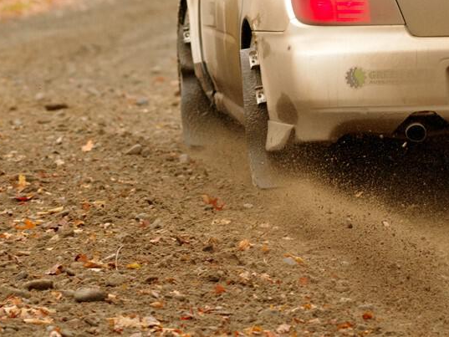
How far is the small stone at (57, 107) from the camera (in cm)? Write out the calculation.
Endpoints: (44, 107), (68, 106)
Actual size ≈ 19.9 cm
Size in the image = √((68 − 44)² + (107 − 106)²) = 24 px
Focal length ≈ 2180 px
Distance = focal length × actual size / size in the image = 2180 × 19.9 / 24 = 1807.6 cm
